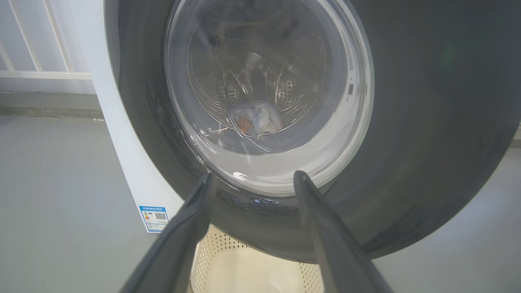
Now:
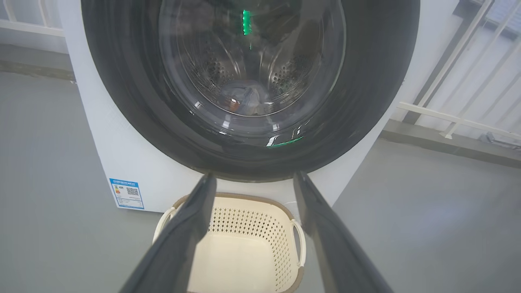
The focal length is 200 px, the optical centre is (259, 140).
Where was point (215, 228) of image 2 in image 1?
[240, 245]
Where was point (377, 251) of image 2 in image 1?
[406, 255]
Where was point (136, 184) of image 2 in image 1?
[163, 208]
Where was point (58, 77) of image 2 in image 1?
[82, 116]
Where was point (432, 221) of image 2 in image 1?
[461, 218]
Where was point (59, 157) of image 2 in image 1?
[90, 190]
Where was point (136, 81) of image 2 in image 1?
[159, 117]
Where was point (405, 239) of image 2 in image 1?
[434, 240]
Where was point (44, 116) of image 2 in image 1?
[74, 153]
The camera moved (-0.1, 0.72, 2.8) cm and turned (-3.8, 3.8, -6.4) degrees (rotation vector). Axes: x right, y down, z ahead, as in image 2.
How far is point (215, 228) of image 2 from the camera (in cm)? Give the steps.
Same point in image 1: (240, 245)
Lens distortion: small
Corrected for the turn = (240, 245) rotated by (3.8, -3.8, 6.4) degrees = (217, 226)
Shift in x = 217 − 215 = 2 px, too small to triangulate
Depth by eye ≈ 54.1 cm
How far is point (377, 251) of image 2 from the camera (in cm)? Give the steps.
Same point in image 1: (406, 255)
Lens distortion: too large to triangulate
Depth by eye ≈ 60.0 cm
